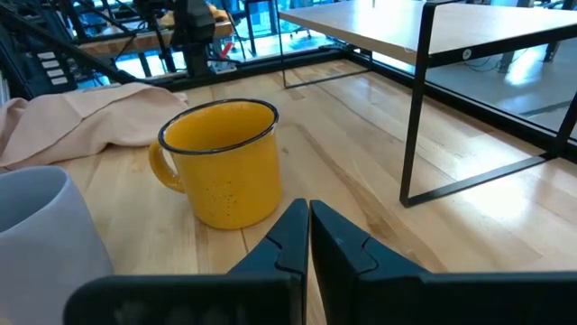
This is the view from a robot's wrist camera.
Numbering them 1 and 2 from the left in this photo, which gets number 1, the yellow mug seen at <217, 138> or the grey-blue mug seen at <55, 257>?
a: the yellow mug
b: the grey-blue mug
Answer: b
Would taping a card over the left half of the image leave the handle mostly uncovered?
a: no
b: yes
Answer: a
Along the camera's left-right direction, which way would the yellow mug seen at <217, 138> have to move to get farther from the grey-blue mug seen at <55, 257>: right or left?
a: right
b: left
Answer: a
Starting at the camera, which would the arm touch after the longer straight move, the yellow mug seen at <217, 138> or the grey-blue mug seen at <55, 257>?
a: the grey-blue mug
b: the yellow mug
Answer: b
Using clock directions with 12 straight ahead, is the handle nearer 3 o'clock or 9 o'clock for someone in front of the camera facing it?
a: 3 o'clock
b: 9 o'clock
Answer: a
